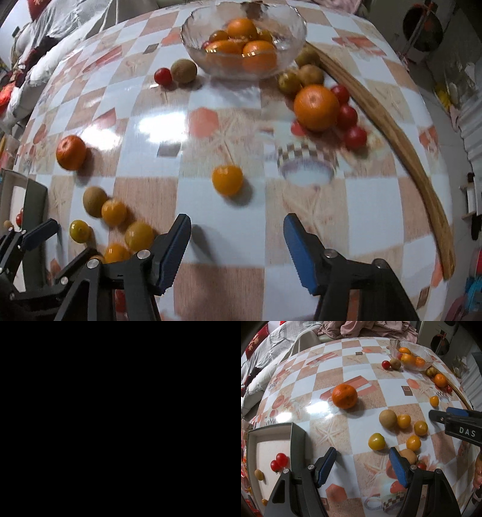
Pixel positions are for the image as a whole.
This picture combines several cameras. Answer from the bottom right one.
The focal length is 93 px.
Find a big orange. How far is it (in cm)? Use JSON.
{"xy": [344, 396], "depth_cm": 12.0}
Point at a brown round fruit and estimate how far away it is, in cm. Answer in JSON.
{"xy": [388, 418], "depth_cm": 11.5}
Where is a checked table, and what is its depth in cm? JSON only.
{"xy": [325, 384], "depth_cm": 16.5}
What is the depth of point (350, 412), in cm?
14.2
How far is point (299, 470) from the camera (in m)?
0.09
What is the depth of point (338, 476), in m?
0.11
